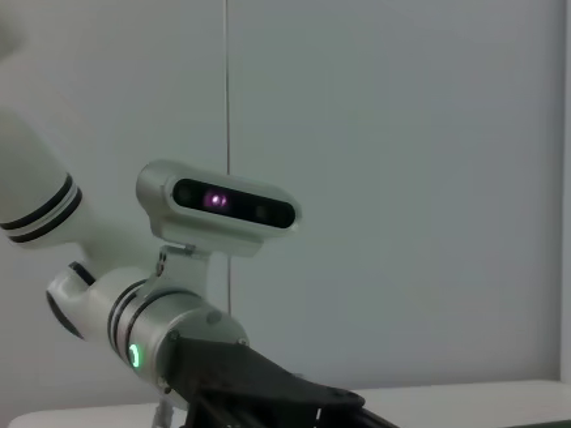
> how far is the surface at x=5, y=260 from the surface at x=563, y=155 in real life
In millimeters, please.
599 mm.
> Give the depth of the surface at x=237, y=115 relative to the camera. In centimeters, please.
80.0 cm.
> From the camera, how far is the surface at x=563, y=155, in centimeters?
88.1 cm.
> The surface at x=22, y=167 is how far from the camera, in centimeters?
47.7 cm.
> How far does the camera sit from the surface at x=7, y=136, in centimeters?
47.2 cm.
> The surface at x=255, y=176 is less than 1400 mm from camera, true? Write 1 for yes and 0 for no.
1
